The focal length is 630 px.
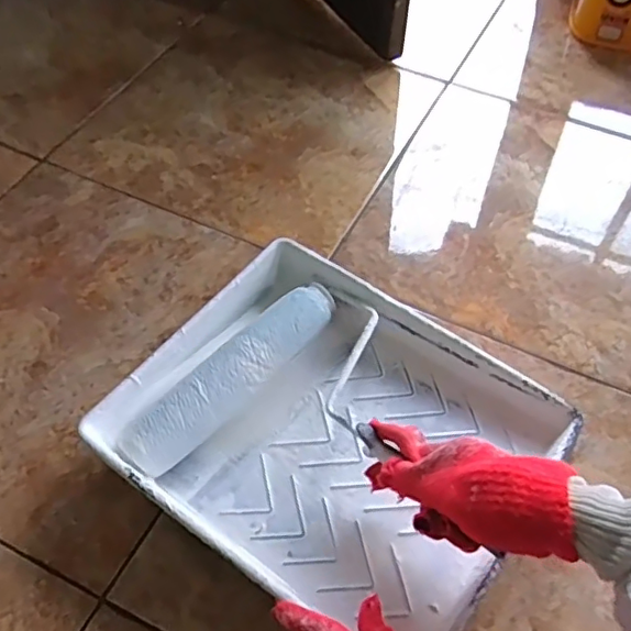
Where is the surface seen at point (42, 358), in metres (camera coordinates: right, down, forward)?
(-0.284, 0.047, 0.670)

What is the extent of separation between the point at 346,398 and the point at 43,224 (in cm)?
43.8

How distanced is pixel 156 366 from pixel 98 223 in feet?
0.898

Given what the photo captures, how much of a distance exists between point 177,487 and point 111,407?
0.094 meters

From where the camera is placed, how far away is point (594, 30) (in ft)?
3.189

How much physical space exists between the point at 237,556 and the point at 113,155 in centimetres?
57.9

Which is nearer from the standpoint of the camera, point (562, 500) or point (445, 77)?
point (562, 500)

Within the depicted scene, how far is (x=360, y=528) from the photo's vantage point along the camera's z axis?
1.718 ft

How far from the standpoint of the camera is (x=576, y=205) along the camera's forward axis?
144.6 centimetres

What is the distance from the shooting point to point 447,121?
889 millimetres

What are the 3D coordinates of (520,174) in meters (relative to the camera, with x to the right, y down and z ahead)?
(0.267, -0.182, 0.826)

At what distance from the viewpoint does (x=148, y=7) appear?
3.451ft

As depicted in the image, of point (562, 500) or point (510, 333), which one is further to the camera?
point (510, 333)

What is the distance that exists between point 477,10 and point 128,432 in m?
0.896

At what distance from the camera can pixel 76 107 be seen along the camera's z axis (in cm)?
90.7

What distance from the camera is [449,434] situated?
567mm

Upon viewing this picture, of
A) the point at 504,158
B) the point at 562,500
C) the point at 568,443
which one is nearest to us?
the point at 562,500

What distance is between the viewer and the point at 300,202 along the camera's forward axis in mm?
803

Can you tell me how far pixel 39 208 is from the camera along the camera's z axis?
797mm

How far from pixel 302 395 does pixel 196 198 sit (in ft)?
1.057

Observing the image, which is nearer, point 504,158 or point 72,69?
point 504,158

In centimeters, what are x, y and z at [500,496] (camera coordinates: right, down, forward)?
(11.9, 11.6, 39.3)

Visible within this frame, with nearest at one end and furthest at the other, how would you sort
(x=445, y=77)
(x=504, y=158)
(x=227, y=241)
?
(x=227, y=241), (x=504, y=158), (x=445, y=77)
